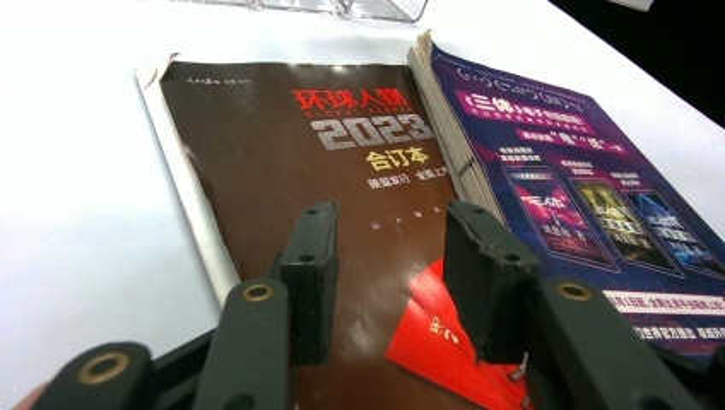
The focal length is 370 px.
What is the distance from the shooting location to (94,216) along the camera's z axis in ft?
0.435

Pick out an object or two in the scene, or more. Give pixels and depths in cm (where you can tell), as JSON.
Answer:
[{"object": "clear strip", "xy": [342, 5]}, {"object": "brown magazine", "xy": [342, 161], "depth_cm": 18.8}, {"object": "purple magazine", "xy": [565, 180], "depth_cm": 21.3}]

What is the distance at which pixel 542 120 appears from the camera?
0.849 ft

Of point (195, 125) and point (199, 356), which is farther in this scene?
point (195, 125)

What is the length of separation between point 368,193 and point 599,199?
0.139 m

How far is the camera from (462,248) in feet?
0.295

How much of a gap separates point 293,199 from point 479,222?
0.304 ft

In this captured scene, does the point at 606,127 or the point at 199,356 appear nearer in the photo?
the point at 199,356

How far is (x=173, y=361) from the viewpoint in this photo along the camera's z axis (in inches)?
2.41

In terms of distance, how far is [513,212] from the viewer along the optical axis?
0.577 ft

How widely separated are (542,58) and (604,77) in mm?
91

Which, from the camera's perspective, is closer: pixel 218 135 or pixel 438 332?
pixel 438 332

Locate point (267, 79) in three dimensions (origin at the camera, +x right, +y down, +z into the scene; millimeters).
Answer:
(-54, -73, 213)

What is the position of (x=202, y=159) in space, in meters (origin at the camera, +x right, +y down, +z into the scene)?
(-0.068, -0.020, 0.159)

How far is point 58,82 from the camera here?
6.64 inches

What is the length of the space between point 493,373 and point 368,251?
6.6 cm

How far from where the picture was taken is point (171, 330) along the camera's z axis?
116mm

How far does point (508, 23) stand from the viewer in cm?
45.9
